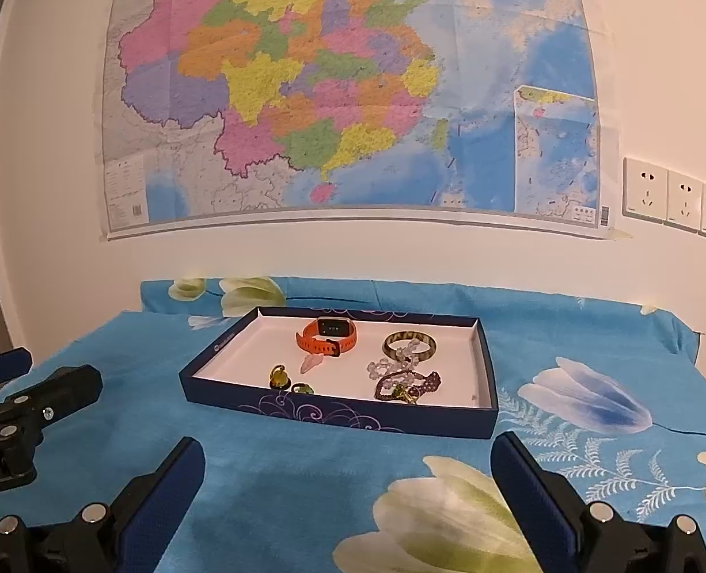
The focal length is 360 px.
shallow dark blue box in view:
1
measured depth of the surface at (289, 374):
363 mm
